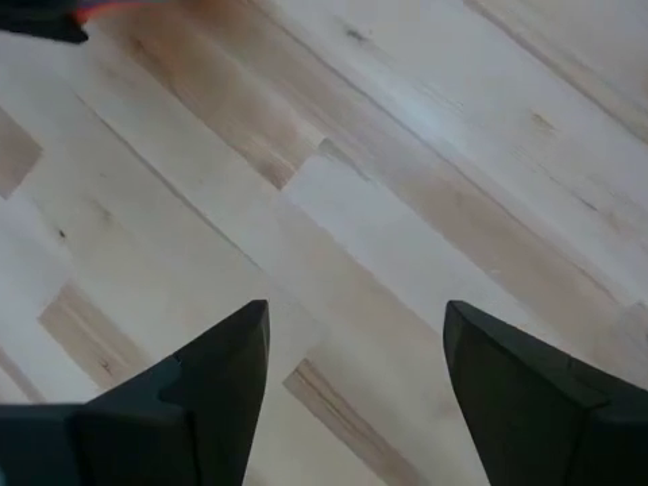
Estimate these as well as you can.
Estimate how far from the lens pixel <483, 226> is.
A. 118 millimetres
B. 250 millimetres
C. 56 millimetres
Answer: B
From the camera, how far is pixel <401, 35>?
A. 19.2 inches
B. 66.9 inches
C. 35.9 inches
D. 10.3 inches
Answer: D
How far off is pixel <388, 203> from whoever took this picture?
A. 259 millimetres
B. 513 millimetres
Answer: A
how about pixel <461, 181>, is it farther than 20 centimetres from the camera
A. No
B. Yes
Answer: B
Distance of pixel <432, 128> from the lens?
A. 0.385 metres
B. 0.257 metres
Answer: B
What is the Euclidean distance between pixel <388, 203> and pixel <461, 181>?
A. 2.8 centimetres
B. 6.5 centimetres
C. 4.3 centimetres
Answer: C
